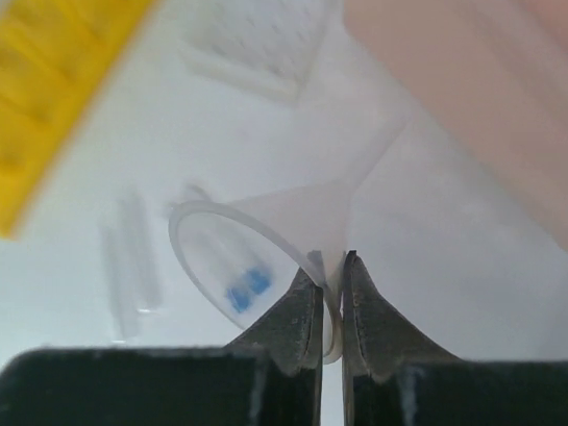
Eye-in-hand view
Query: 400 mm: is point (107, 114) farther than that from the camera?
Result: No.
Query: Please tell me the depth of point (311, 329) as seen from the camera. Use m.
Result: 0.09 m.
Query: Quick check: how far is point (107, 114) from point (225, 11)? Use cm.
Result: 11 cm.
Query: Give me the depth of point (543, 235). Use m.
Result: 0.32 m.
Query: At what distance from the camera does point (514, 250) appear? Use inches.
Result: 13 in.
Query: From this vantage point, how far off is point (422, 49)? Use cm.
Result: 26 cm.
